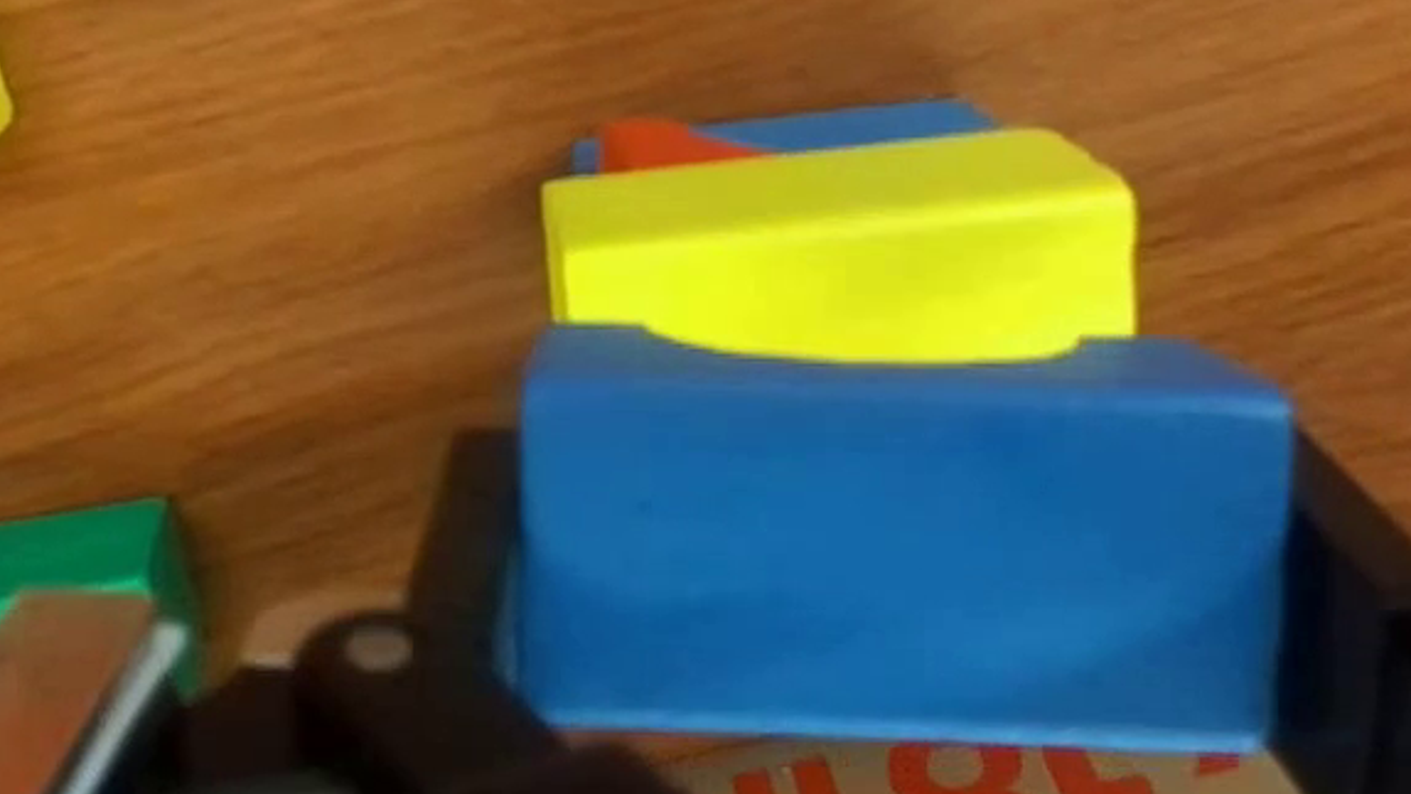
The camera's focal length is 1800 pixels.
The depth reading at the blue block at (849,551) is 6 in.
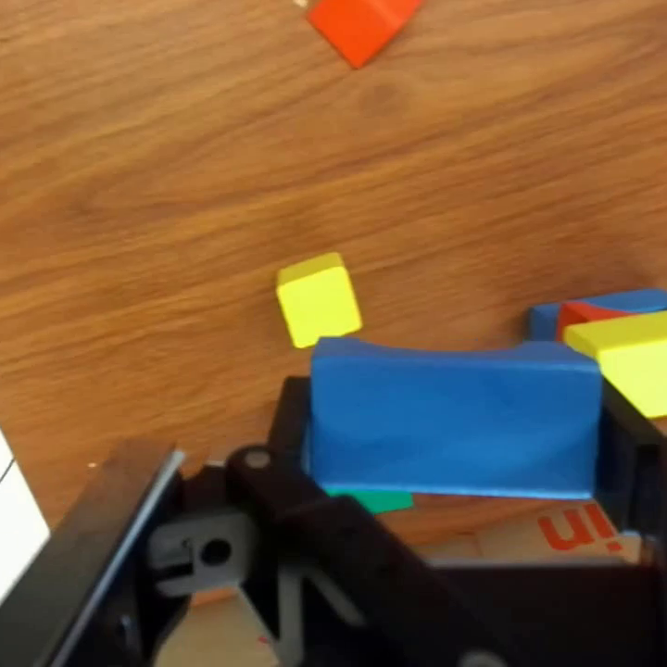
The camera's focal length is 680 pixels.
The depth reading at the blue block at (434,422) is 6 in.
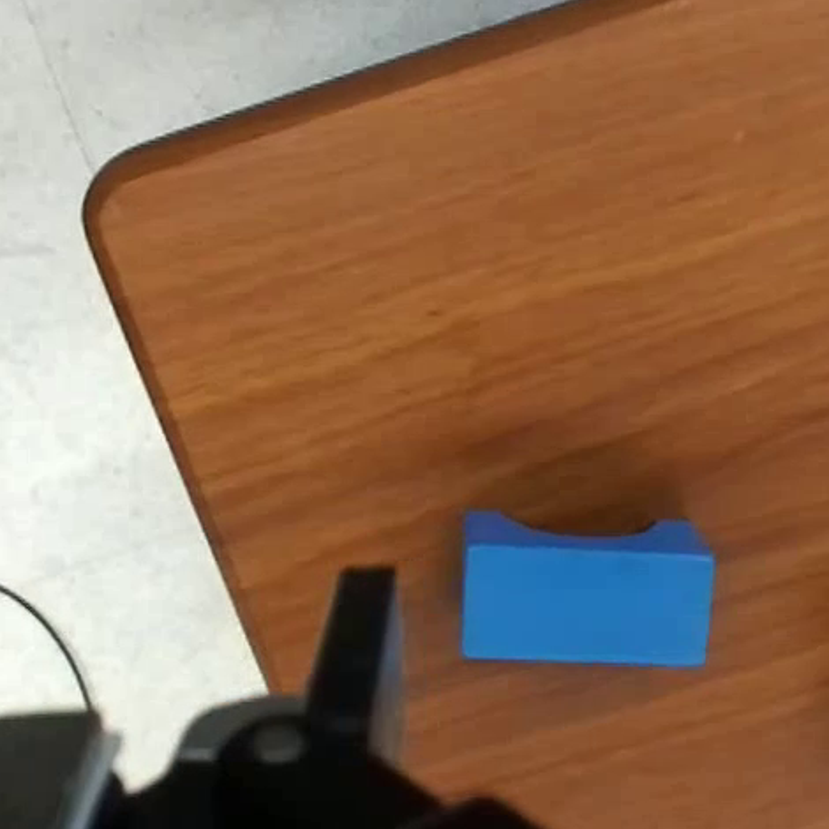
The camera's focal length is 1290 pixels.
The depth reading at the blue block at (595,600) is 12 in.
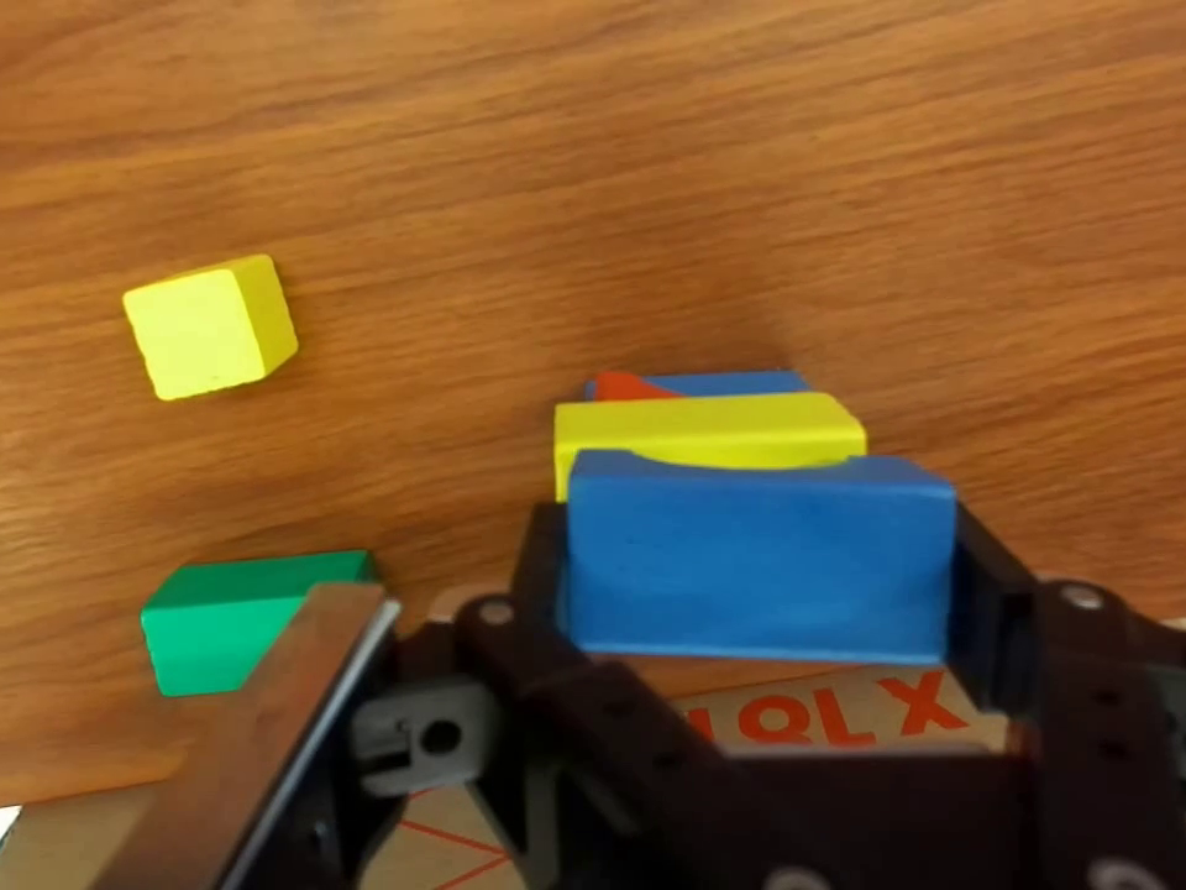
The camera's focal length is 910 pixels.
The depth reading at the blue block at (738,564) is 6 in.
